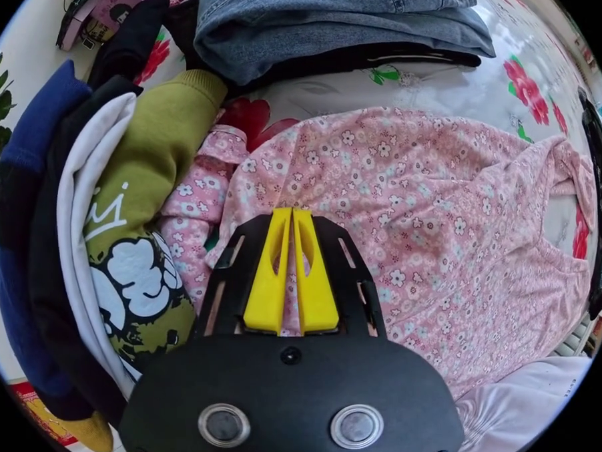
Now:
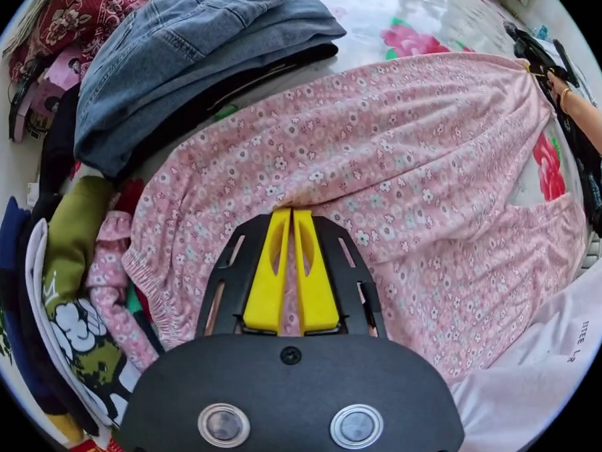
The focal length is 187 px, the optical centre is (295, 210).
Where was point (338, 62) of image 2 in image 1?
[478, 74]
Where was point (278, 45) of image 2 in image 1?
[457, 40]
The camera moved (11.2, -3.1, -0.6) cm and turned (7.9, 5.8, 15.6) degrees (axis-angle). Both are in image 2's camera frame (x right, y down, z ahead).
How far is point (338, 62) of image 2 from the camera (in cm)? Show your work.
Same point in image 1: (478, 74)
Lens distortion: too large to triangulate
Depth by eye: about 17.3 cm
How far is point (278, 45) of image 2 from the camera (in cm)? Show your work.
Same point in image 1: (457, 40)
Lens distortion: too large to triangulate
Depth by eye: about 13.3 cm
